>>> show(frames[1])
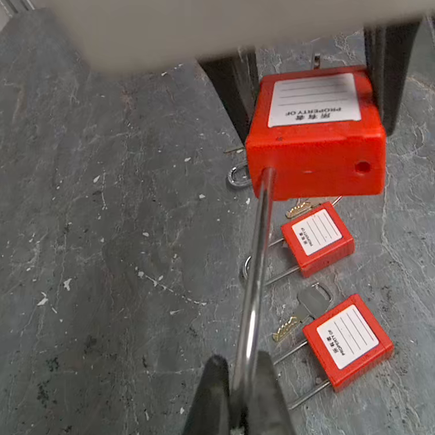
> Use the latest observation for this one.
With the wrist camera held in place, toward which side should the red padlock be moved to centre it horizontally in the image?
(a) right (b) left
b
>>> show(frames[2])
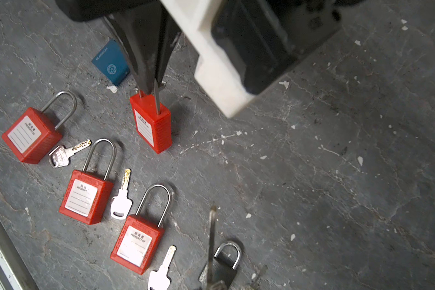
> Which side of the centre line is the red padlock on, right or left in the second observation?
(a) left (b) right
a
